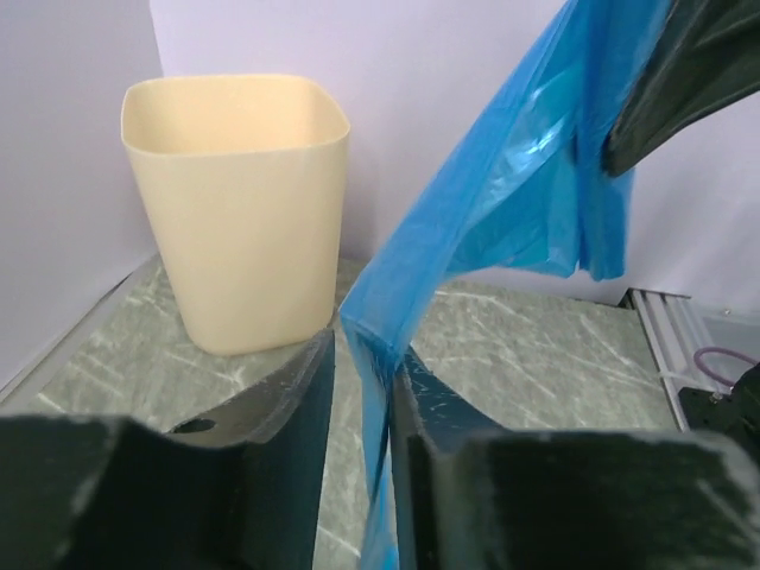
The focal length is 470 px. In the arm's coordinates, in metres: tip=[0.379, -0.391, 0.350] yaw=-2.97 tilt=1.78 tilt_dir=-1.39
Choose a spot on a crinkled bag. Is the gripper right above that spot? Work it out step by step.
Crinkled bag: pixel (520, 196)
Where the gripper would land: (360, 343)
Gap right in the image: about 0.048 m
Gap up in the image: about 0.024 m
Image right, in the arm's axes = (cos(yaw), sin(yaw)) = (cos(-2.97), sin(-2.97)) = (-0.985, -0.171)
Image up, in the arm's axes = (-sin(yaw), cos(yaw)) = (0.171, -0.985)
Move = gap right * image right + gap up * image up = 0.048 * (-0.985, -0.171) + 0.024 * (0.171, -0.985) = (-0.043, -0.032) m
Target = tip + move = (0.379, -0.391) + (-0.043, -0.032) = (0.336, -0.423) m
Length of the move = sqrt((-0.043)^2 + (-0.032)^2) = 0.054 m
Lined up (within 0.02 m)? 0.054 >= 0.02, so no
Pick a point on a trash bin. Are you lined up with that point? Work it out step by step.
Trash bin: pixel (239, 157)
Where the gripper would land: (360, 343)
Gap right in the image: about -0.109 m
Gap up in the image: about 0.261 m
Image right, in the arm's axes = (cos(yaw), sin(yaw)) = (cos(-2.97), sin(-2.97)) = (-0.985, -0.171)
Image up, in the arm's axes = (-sin(yaw), cos(yaw)) = (0.171, -0.985)
Move = gap right * image right + gap up * image up = -0.109 * (-0.985, -0.171) + 0.261 * (0.171, -0.985) = (0.152, -0.238) m
Target = tip + move = (0.379, -0.391) + (0.152, -0.238) = (0.531, -0.629) m
Length of the move = sqrt(0.152^2 + (-0.238)^2) = 0.282 m
Lined up (within 0.02 m)? 0.282 >= 0.02, so no
